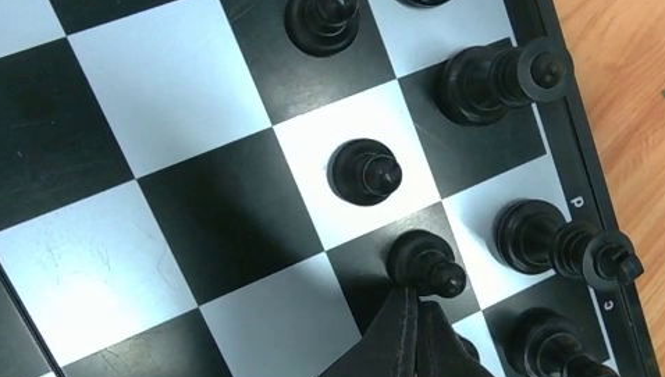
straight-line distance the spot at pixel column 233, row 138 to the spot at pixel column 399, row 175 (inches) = 1.5
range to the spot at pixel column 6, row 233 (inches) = 5.3
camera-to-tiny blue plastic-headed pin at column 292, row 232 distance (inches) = Tiny blue plastic-headed pin not found
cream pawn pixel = Cream pawn not visible
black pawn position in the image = column 426, row 263
